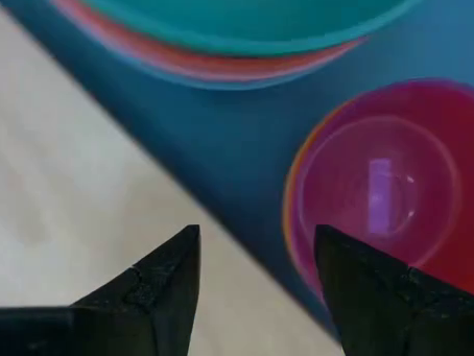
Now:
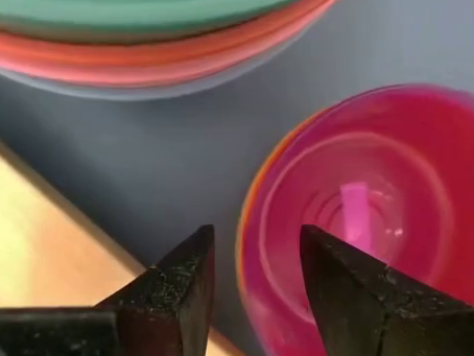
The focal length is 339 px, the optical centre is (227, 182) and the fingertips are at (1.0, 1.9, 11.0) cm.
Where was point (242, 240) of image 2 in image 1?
[289, 203]
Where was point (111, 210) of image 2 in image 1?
[183, 171]
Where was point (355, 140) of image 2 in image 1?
[382, 122]
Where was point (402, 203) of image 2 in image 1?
[419, 177]
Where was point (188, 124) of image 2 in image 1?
[247, 106]
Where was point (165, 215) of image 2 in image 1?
[226, 178]
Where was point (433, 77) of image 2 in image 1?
[453, 73]
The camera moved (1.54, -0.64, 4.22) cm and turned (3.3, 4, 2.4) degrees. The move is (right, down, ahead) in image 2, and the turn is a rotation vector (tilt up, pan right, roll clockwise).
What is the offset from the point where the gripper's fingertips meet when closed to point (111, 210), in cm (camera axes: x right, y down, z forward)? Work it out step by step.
In image 1: (183, 171)
Lens distortion: small
Without the rotation = (183, 171) rotated by (-3.3, -4, -2.4) degrees = (159, 193)
Parallax in x = 159 - 111 = 48 px
Pixels from centre = 159 - 227 = -68 px
Depth = (focal length * move right - pixels from centre * move ahead) / parallax = (339 * 1.54 - (-68) * 4.22) / 48 = (522.06 - (-286.96)) / 48 = 809.02 / 48 = 16.9 cm
Right of the camera = (x - centre x) * depth / focal length = (111 - 227) * 16.9 / 339 = -5.8 cm
Down from the camera = (y - centre y) * depth / focal length = (210 - 182) * 16.9 / 339 = 1.4 cm
Offset = (right, down, depth) - fingertips = (-5.8, 1.4, 16.9) - (1.0, 1.9, 11.0) = (-6.8, -0.5, 5.9) cm
If I closed now, would that point be between the fingertips? no
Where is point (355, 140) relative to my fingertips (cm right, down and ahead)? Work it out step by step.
In image 1: (382, 122)
Lens distortion: small
Without the rotation = (382, 122) rotated by (-3.3, -4, -2.4) degrees = (351, 138)
Parallax in x = 351 - 355 = -4 px, too small to triangulate
Depth ~ 13.1 cm
Right of the camera = (x - centre x) * depth / focal length = (355 - 227) * 13.1 / 339 = 4.9 cm
Down from the camera = (y - centre y) * depth / focal length = (140 - 182) * 13.1 / 339 = -1.6 cm
Offset = (right, down, depth) - fingertips = (4.9, -1.6, 13.1) - (1.0, 1.9, 11.0) = (3.9, -3.5, 2.1) cm
If I closed now, would that point be between the fingertips? no
